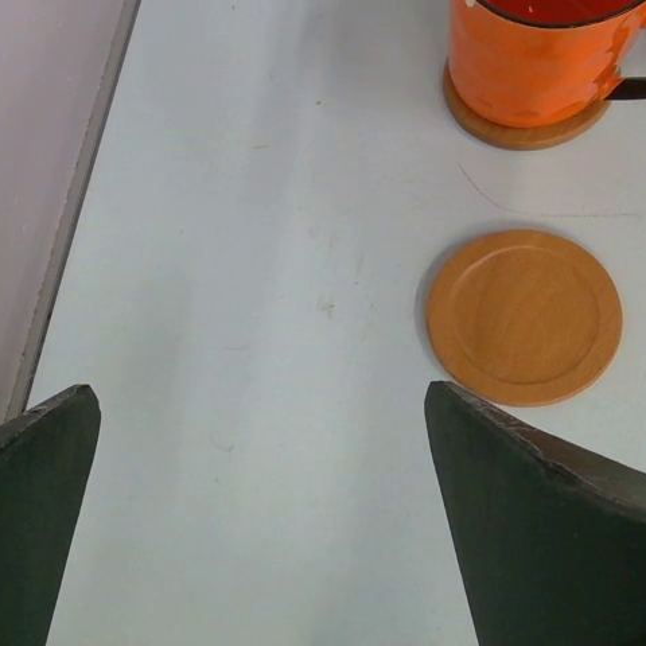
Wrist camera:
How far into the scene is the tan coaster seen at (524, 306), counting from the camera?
Approx. 28.6cm.
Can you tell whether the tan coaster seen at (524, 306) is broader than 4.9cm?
Yes.
